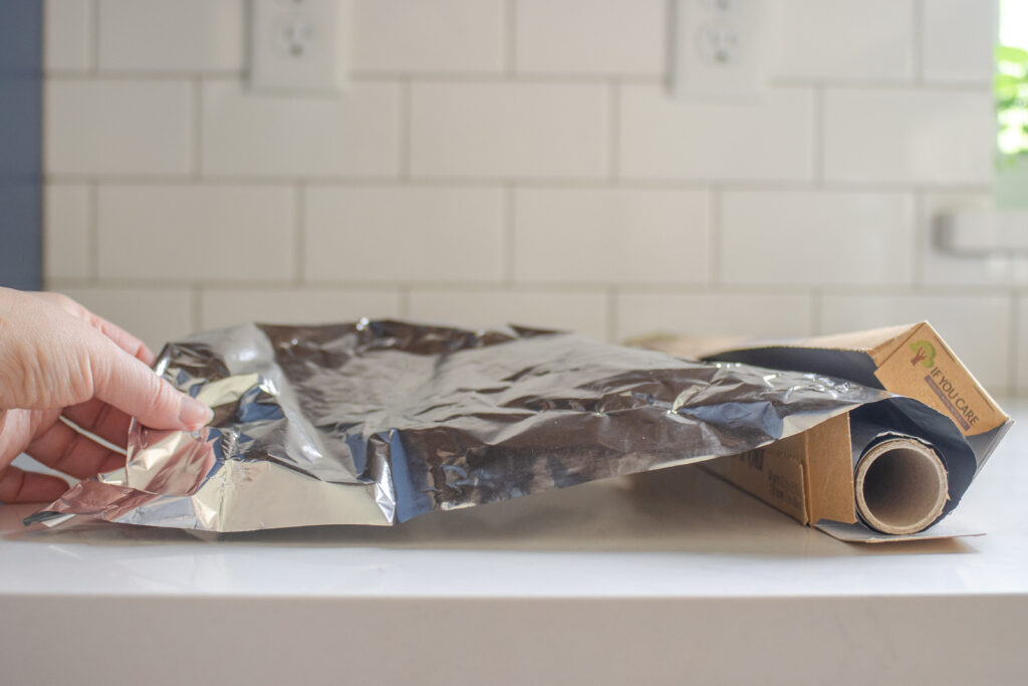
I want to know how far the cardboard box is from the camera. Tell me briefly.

It's 34.5 centimeters away.

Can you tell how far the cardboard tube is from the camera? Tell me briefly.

Around 36.1 centimeters.

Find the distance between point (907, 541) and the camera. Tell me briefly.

The depth is 34.5 centimeters.

